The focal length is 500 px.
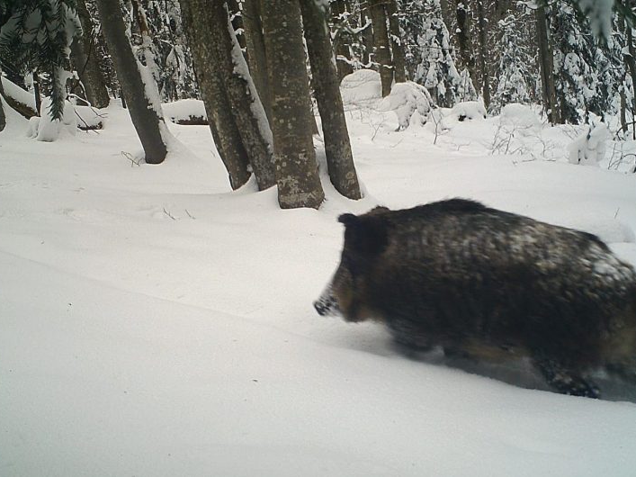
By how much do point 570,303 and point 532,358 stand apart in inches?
13.1

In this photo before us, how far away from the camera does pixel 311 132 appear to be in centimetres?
515

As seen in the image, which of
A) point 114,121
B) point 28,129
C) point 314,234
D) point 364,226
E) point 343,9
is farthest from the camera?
point 343,9

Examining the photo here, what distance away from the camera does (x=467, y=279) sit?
2.56 meters

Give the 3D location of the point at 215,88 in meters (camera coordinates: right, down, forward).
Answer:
(-1.19, -1.74, 5.87)

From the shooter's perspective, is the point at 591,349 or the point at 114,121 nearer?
the point at 591,349

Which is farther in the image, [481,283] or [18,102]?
[18,102]

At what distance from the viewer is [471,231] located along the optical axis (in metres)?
2.71

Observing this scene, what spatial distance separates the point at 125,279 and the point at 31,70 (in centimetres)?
324

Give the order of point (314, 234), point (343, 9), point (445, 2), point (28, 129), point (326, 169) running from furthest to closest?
point (445, 2), point (343, 9), point (28, 129), point (326, 169), point (314, 234)

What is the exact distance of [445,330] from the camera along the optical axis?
2625mm

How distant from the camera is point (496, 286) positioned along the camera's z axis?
97.4 inches

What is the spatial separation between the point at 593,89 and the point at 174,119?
15.1 meters

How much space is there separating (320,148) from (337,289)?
3.48 m

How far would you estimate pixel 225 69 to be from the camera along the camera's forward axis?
580cm

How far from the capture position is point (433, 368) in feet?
8.40

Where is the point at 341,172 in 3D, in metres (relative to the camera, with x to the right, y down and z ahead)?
(0.27, -0.75, 5.71)

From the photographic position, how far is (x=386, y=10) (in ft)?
53.5

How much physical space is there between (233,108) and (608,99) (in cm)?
1925

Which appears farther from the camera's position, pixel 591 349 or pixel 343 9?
pixel 343 9

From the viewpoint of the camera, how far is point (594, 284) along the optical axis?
7.66 ft

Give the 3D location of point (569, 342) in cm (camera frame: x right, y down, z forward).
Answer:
(118, 49, 234)

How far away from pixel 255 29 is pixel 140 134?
2.65 metres
